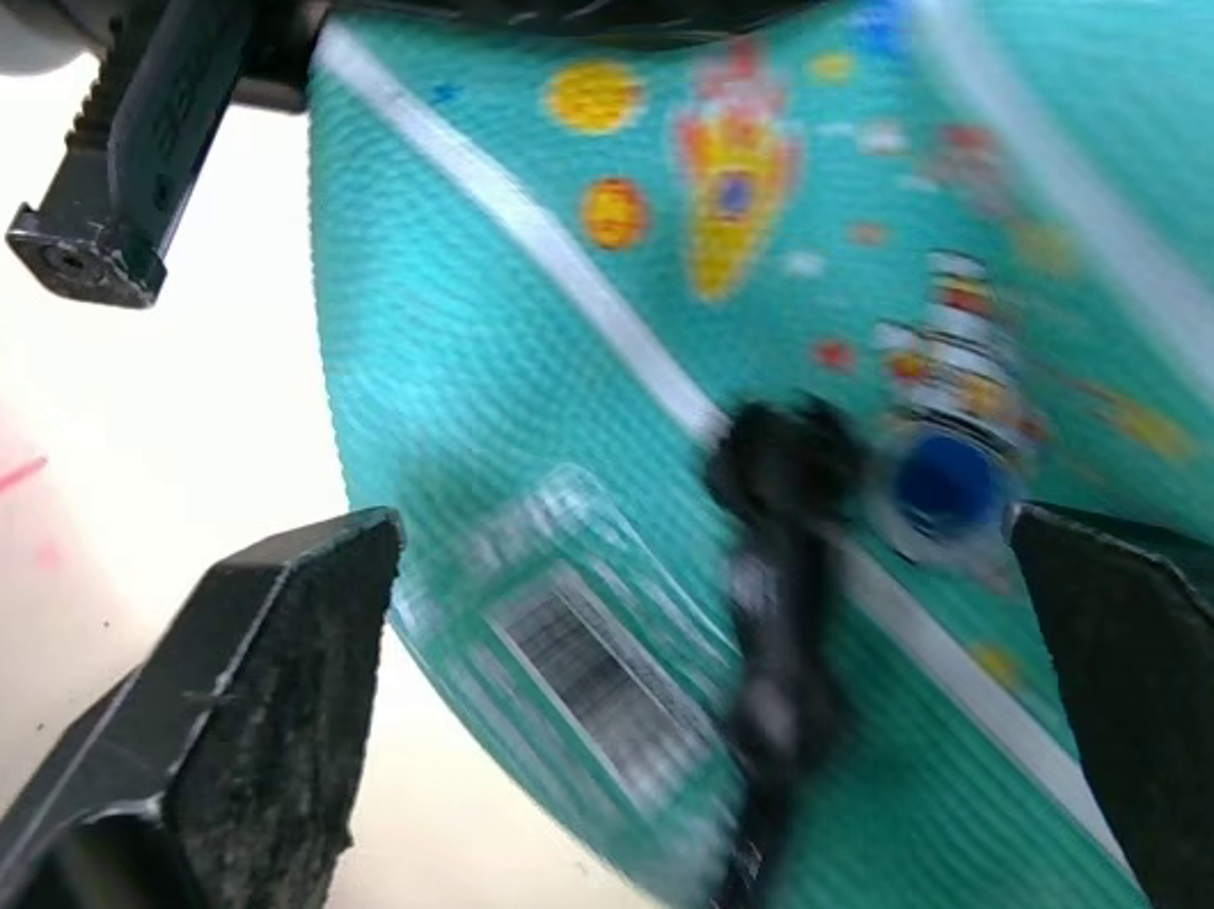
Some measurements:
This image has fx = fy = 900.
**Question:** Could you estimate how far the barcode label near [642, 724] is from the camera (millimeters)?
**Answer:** ~120 mm

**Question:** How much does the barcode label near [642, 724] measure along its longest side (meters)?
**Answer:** ~0.032 m

